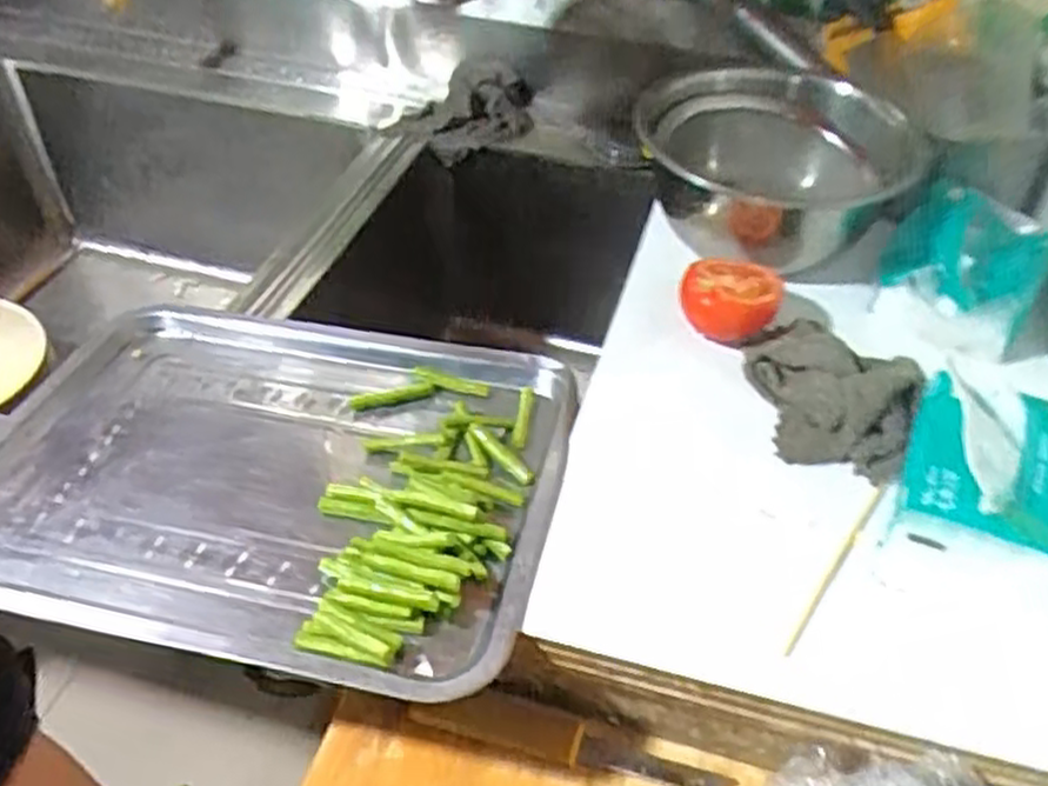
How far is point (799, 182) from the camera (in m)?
0.637
